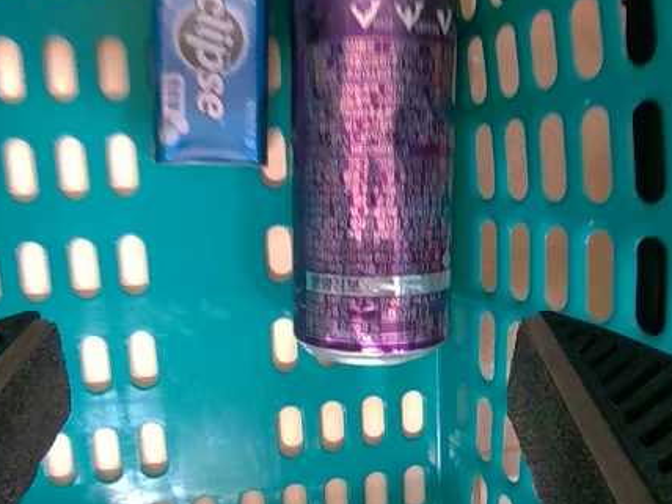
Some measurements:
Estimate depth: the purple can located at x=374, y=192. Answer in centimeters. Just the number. 19.7
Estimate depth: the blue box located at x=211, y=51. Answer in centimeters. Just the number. 21.1
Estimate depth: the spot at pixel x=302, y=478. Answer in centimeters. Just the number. 25.8
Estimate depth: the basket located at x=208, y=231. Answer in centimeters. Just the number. 24.0
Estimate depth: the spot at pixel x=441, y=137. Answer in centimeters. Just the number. 20.2
